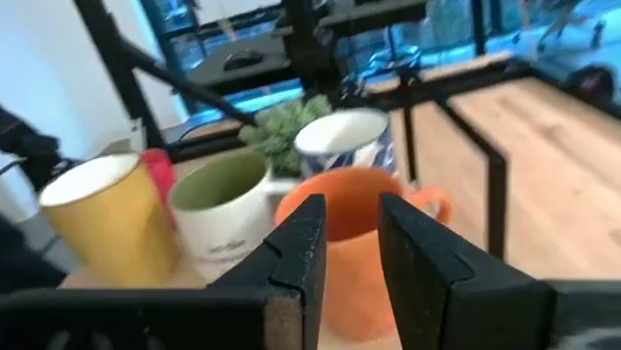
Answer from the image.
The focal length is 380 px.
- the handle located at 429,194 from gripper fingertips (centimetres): 16.5
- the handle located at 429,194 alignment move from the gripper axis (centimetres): right 6.7, down 6.9
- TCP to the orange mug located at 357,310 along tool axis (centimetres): 9.5
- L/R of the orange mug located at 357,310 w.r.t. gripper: right
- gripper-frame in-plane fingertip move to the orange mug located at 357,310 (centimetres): right 1.6, down 13.2
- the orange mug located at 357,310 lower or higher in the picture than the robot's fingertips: lower
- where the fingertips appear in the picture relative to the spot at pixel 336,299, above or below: above
